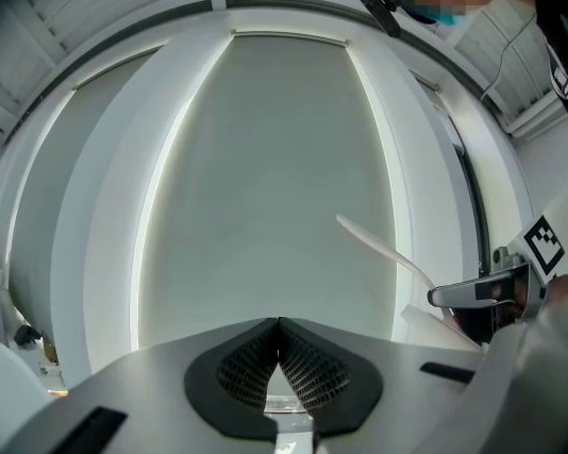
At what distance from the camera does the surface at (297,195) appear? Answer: 0.461 meters
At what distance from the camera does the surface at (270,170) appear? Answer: 0.474 meters
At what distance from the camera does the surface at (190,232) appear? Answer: 0.411 meters
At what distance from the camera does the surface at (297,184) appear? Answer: 0.470 meters
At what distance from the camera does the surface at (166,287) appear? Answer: 0.369 meters
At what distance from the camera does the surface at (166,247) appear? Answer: 0.395 meters
